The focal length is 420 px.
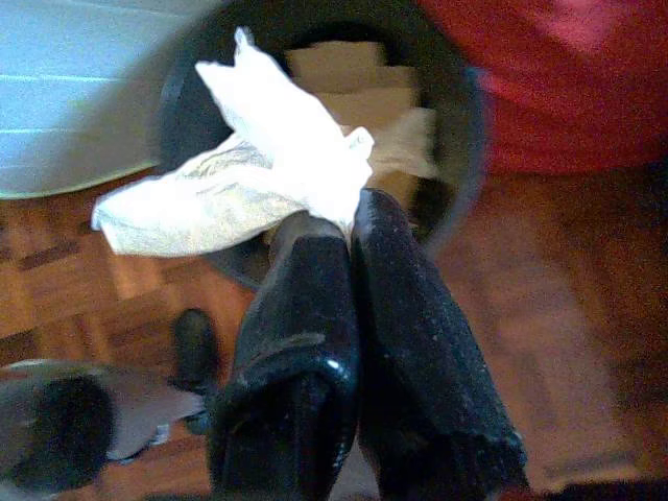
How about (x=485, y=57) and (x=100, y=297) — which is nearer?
(x=485, y=57)

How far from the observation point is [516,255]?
0.644 metres

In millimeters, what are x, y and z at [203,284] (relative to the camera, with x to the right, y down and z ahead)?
(-211, 60, 690)

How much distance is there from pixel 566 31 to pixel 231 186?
0.315 metres

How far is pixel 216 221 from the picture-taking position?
93mm

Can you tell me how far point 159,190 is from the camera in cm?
9.8

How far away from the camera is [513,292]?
2.117 feet

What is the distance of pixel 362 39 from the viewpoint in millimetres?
444

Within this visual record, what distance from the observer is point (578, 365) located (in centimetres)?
63.6

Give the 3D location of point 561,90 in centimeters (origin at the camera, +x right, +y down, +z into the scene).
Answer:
(20.4, -14.0, 37.1)

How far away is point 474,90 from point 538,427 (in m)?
0.527

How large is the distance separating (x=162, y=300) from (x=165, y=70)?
0.395m

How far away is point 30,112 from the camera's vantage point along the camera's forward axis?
0.455 m

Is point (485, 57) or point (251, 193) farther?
point (485, 57)

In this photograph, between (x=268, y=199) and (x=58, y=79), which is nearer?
(x=268, y=199)

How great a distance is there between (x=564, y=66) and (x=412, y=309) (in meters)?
0.361

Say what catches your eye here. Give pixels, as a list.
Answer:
- black waste bin [463,124]
- crumpled white paper [261,167]

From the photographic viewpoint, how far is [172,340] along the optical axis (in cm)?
68.2
